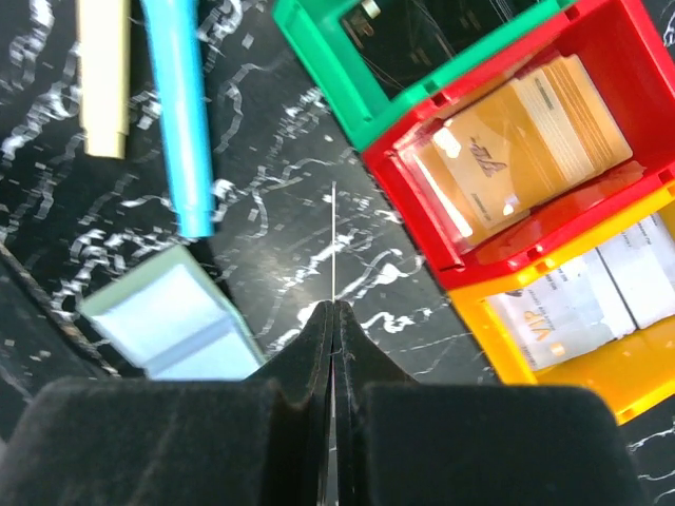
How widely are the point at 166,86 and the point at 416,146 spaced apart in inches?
7.76

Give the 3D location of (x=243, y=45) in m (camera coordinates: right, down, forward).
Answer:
(-0.077, -0.172, 0.335)

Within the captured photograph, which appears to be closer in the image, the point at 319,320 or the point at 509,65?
the point at 319,320

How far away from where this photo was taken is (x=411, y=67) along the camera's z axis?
0.317 m

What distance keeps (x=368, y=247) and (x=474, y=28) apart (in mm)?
179

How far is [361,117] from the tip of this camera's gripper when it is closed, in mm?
185

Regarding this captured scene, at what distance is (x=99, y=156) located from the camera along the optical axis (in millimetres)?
357

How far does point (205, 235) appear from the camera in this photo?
33.6 centimetres

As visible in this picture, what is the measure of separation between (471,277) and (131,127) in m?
0.305

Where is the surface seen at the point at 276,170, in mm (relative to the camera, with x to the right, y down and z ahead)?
(-51, -72, 344)

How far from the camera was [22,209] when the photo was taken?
1.214ft

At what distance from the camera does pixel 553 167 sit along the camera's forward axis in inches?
11.95

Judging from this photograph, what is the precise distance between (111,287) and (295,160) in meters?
0.182

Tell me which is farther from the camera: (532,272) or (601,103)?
(601,103)

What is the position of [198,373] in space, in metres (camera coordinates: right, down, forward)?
(-0.119, 0.099, 0.351)

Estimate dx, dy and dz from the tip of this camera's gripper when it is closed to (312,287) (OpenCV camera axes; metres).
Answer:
(-0.020, 0.006, 0.204)

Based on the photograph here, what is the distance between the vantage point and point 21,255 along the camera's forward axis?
1.233ft

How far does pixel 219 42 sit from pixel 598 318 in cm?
37.3

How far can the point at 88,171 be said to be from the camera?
360mm

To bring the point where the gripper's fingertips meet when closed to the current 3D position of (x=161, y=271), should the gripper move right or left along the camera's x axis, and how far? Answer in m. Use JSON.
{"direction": "left", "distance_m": 0.138}

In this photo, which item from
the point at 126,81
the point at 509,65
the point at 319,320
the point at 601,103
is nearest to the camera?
the point at 319,320

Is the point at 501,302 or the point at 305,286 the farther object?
the point at 305,286

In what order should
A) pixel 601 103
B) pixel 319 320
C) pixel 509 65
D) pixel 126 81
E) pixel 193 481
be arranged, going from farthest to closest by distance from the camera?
1. pixel 126 81
2. pixel 601 103
3. pixel 509 65
4. pixel 319 320
5. pixel 193 481

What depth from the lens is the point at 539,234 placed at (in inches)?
10.56

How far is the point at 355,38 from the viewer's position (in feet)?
1.054

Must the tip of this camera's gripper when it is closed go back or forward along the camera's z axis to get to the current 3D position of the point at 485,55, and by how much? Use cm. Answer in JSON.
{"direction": "forward", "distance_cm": 9.7}

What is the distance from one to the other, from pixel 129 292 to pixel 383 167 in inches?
8.84
